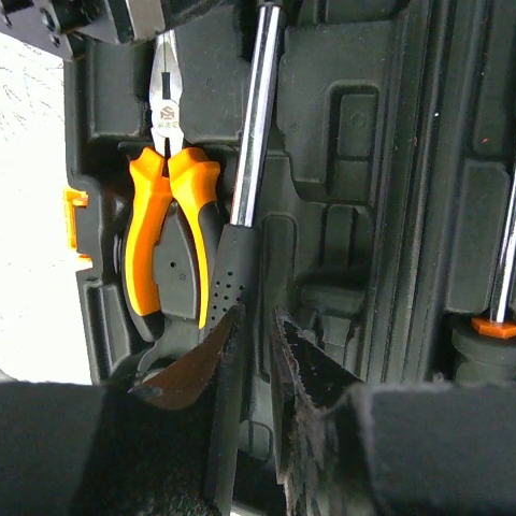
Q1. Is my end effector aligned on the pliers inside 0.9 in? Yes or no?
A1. No.

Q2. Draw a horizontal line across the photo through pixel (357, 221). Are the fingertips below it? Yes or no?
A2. Yes.

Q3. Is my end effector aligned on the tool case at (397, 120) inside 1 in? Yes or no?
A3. No.

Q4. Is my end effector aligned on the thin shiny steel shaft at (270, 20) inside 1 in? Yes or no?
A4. No.

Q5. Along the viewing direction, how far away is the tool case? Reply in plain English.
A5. I'd estimate 5.1 in.

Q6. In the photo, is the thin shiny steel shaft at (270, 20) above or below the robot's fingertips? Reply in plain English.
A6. In the photo, the thin shiny steel shaft at (270, 20) is above the robot's fingertips.

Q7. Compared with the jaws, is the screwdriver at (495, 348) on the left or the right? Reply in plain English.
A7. Right, that's it.

